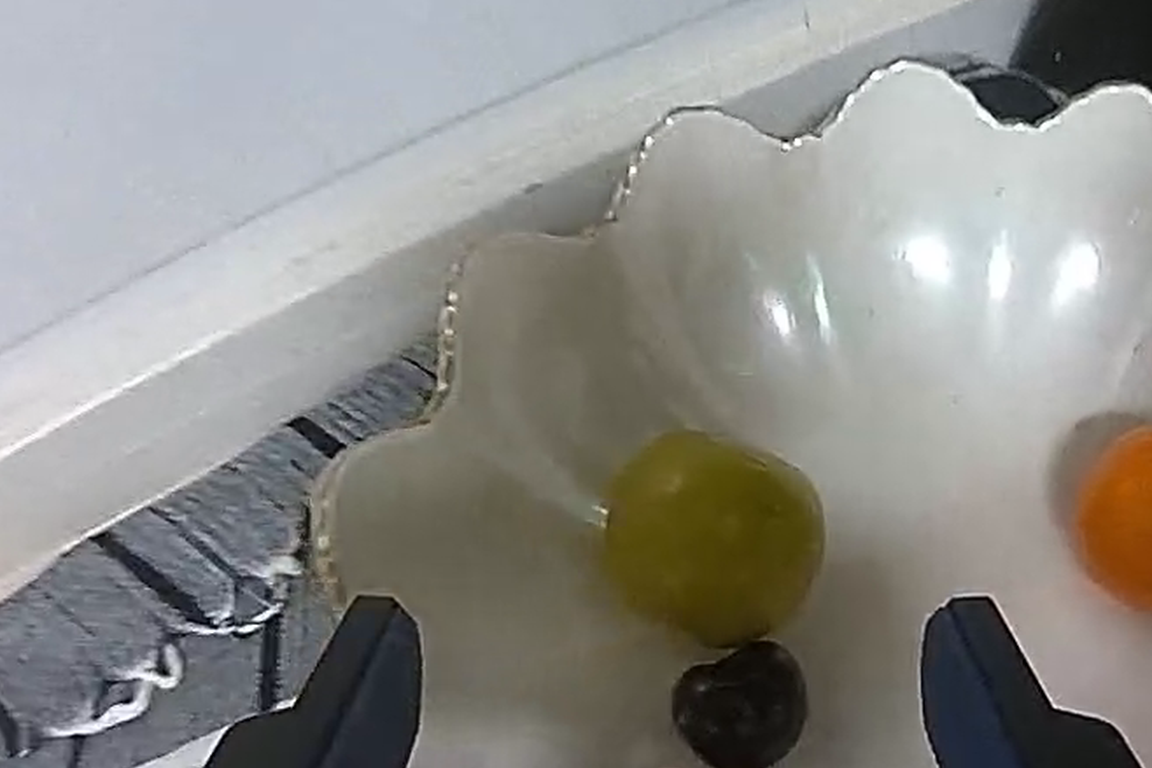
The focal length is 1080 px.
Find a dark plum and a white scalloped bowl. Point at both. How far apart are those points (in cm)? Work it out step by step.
Dark plum: pixel (741, 705), depth ≈ 21.4 cm
White scalloped bowl: pixel (860, 277), depth ≈ 27.6 cm
Difference across the image ≈ 9.8 cm
Depth difference = 27.6 - 21.4 = 6.2 cm
Straight-line distance = sqrt(difference across the image^2 + depth difference^2) = sqrt(9.8^2 + 6.2^2) = 11.6 cm
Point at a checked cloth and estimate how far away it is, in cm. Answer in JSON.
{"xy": [20, 697], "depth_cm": 24.2}
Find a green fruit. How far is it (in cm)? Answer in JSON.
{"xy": [715, 534], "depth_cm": 21.8}
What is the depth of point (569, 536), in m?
0.238
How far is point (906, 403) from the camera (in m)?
0.278
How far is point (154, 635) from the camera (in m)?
0.254
